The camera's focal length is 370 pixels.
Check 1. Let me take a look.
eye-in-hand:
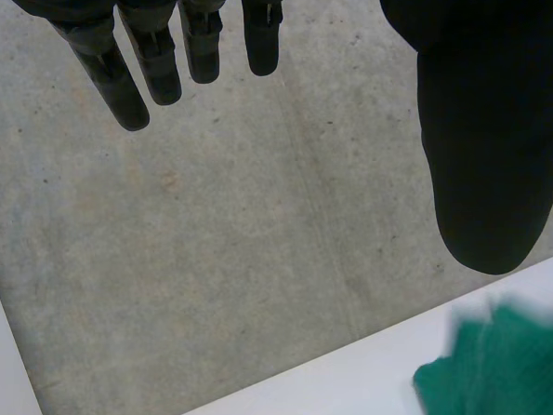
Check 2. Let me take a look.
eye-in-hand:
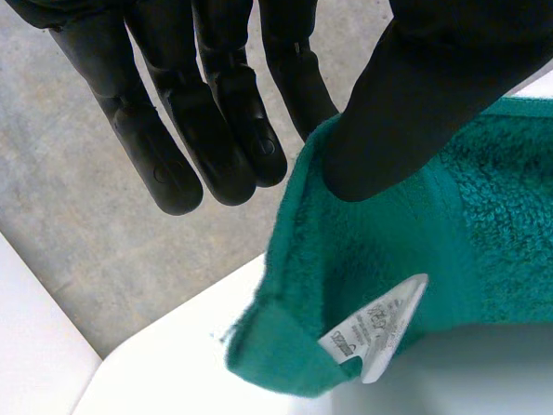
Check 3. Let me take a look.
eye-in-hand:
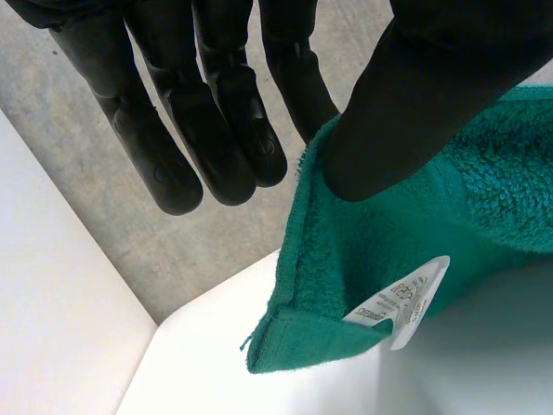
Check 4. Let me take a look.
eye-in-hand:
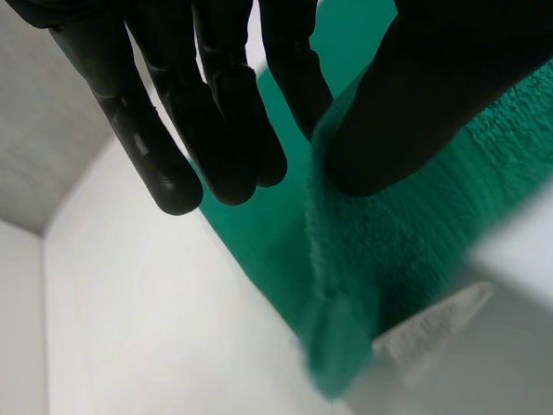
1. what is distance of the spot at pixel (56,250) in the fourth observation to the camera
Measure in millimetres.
Around 572 millimeters.
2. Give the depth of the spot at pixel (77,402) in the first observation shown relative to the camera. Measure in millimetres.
Depth: 621 millimeters.
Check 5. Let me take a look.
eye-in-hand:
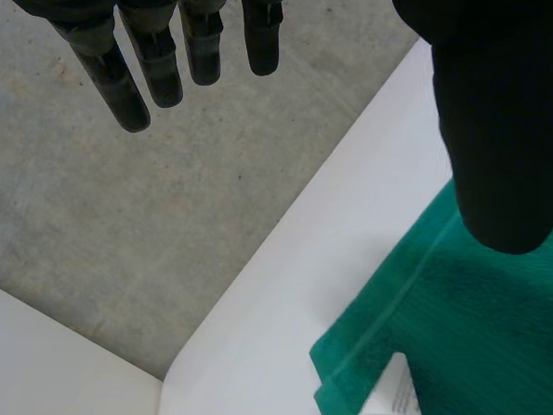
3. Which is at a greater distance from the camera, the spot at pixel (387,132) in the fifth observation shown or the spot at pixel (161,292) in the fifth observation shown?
The spot at pixel (161,292) in the fifth observation shown is the farther one.
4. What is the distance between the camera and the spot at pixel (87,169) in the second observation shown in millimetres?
588 millimeters or so.
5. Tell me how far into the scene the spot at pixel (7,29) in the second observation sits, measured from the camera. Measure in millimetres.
I'd estimate 543 millimeters.
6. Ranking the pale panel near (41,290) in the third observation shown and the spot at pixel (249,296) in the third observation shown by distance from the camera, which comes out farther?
The spot at pixel (249,296) in the third observation shown is the farther one.
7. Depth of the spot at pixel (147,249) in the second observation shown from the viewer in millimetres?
It's about 620 millimeters away.
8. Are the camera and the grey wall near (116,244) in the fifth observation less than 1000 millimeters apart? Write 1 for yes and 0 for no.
1
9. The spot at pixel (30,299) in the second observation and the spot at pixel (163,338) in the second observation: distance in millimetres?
It comes to 207 millimeters.
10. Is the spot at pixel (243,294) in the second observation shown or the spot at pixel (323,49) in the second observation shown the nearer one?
Closer: the spot at pixel (243,294) in the second observation shown
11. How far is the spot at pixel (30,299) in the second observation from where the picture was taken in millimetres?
Looks like 540 millimeters.
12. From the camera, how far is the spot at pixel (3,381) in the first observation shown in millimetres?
I'd estimate 531 millimeters.
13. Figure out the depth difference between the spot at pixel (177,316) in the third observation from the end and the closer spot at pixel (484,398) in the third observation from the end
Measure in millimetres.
by 407 millimeters
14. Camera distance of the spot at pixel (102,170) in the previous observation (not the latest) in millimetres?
Estimated at 621 millimeters.
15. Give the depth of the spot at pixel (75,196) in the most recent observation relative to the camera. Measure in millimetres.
Maybe 558 millimeters.
